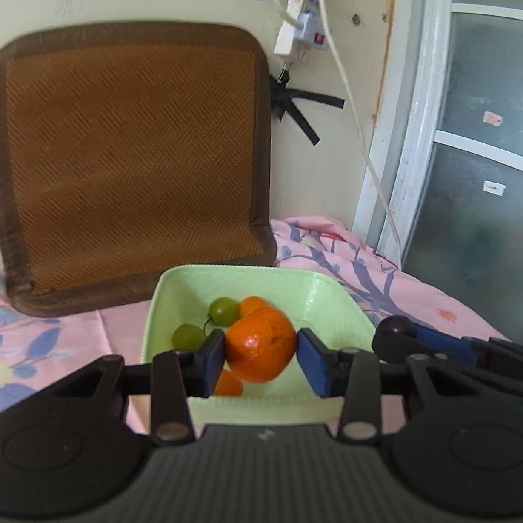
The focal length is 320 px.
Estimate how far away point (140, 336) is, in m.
0.269
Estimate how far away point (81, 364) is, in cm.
22.0
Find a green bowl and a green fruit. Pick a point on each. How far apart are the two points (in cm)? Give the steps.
Green bowl: pixel (313, 301), depth ≈ 31.7 cm
Green fruit: pixel (223, 310), depth ≈ 29.0 cm
Offset across the image ≈ 8.7 cm
Depth offset = 31.7 - 29.0 = 2.7 cm
Total distance = sqrt(offset across the image^2 + depth offset^2) = sqrt(8.7^2 + 2.7^2) = 9.1 cm
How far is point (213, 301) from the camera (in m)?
0.297
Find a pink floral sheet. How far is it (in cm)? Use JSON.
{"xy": [3, 358], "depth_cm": 19.7}
